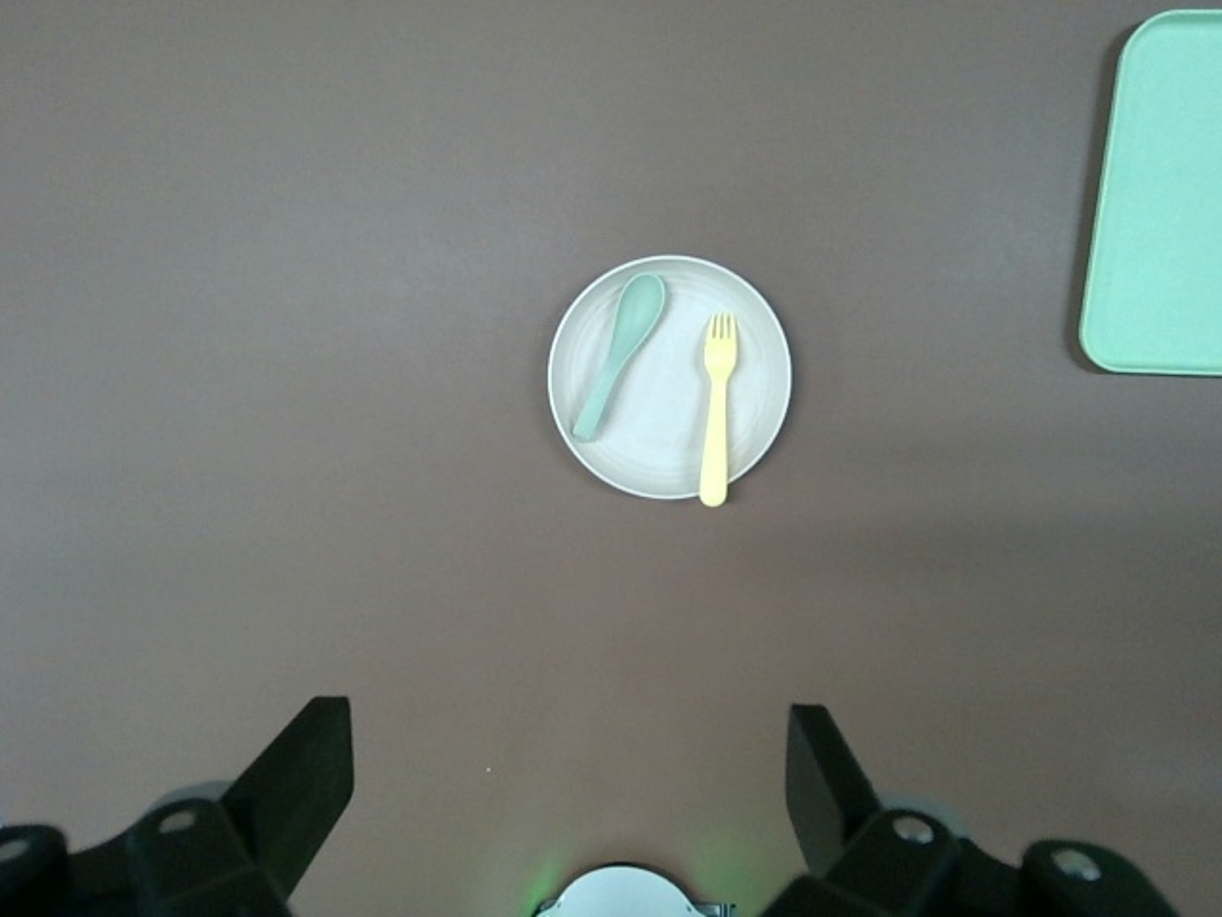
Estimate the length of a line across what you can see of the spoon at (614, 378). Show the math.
Actual size ≈ 14.3 cm
Edge pixels: (593, 438), (650, 276)
Size in the image = √((650 - 593)² + (438 - 276)²) = 172 px
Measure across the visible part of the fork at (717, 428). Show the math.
Actual size ≈ 15.8 cm
Edge pixels: (714, 505), (722, 314)
Size in the image = √((722 - 714)² + (505 - 314)²) = 191 px
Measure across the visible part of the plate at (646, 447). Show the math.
Actual size ≈ 20.1 cm
Edge pixels: (548, 377), (791, 377)
Size in the image = 791 - 548 = 243 px
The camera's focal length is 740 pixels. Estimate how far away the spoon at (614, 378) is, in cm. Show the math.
Depth = focal length × actual size / size in the image = 740 × 14.3 / 172 = 61.5 cm
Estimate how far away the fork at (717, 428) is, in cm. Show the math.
Depth = focal length × actual size / size in the image = 740 × 15.8 / 191 = 61.2 cm
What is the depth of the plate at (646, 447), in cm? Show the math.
Depth = focal length × actual size / size in the image = 740 × 20.1 / 243 = 61.2 cm
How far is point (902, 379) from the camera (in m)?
0.614
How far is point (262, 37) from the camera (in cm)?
60.5
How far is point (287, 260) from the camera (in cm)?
63.4
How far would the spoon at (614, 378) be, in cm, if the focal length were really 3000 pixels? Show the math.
Depth = focal length × actual size / size in the image = 3000 × 14.3 / 172 = 249.4 cm
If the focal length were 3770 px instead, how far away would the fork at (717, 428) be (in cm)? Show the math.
Depth = focal length × actual size / size in the image = 3770 × 15.8 / 191 = 311.9 cm
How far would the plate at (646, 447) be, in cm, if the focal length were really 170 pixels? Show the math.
Depth = focal length × actual size / size in the image = 170 × 20.1 / 243 = 14.1 cm
